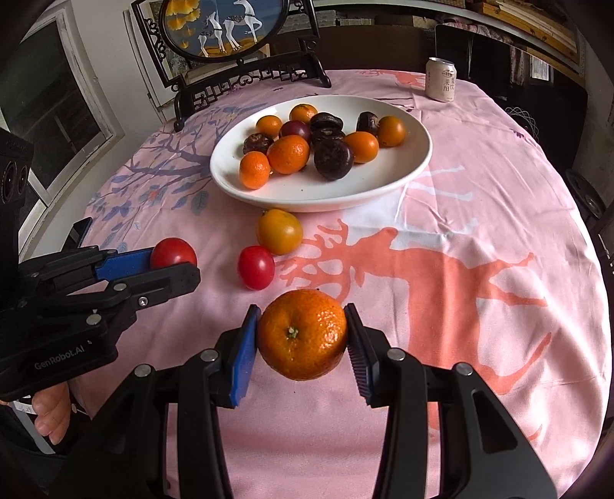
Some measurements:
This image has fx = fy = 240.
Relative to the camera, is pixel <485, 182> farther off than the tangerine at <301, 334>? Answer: Yes.
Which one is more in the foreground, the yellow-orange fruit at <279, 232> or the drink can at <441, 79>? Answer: yellow-orange fruit
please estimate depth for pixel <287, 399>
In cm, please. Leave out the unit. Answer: 12.8
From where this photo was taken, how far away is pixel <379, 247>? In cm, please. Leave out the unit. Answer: 18.2
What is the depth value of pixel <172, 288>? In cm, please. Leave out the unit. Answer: 11.2
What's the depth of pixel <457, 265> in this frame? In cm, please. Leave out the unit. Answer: 15.4
